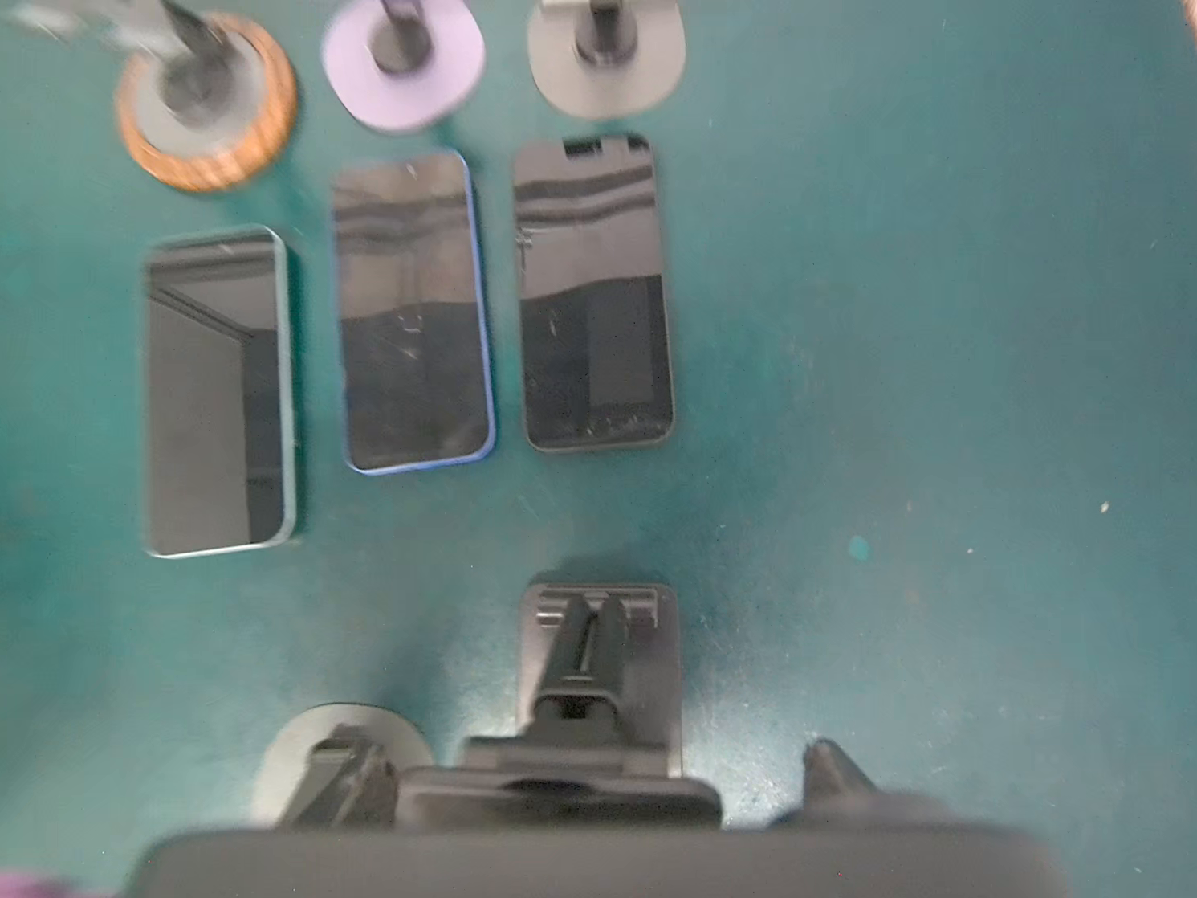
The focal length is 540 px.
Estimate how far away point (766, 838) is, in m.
0.06
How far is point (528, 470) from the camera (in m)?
0.26
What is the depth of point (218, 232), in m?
0.28
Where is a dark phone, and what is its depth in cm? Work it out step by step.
Location: (585, 189)
Edges: (578, 141), (602, 447)
Apparent size = √((602 − 578)² + (447 − 141)²) = 307 px
Physical size ≈ 15.0 cm
Distance from the camera = focal length × physical size / apparent size = 540 × 15.0 / 307 = 26.4 cm
